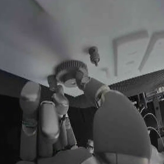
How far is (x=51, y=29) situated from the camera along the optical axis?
0.247 ft

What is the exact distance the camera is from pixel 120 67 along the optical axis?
154mm

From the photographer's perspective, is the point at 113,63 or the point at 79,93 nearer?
the point at 113,63

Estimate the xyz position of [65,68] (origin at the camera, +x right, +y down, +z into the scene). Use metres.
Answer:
(-0.025, -0.018, 0.122)

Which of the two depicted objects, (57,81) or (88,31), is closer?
(88,31)

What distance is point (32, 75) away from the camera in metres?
0.13

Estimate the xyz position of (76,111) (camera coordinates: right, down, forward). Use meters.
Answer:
(-0.078, 0.369, 1.215)

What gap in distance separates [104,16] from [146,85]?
1.396 ft

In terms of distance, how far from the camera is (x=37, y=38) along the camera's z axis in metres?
0.08

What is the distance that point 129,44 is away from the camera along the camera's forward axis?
9.9 centimetres

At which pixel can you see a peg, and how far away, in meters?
[94, 53], 0.105 meters

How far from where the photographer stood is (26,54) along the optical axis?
0.09 metres

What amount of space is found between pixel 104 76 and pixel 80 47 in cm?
10.8

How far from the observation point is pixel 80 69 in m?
0.13

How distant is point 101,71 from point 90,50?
0.07 meters

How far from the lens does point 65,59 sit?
4.75 inches

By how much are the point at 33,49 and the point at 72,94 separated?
0.20m
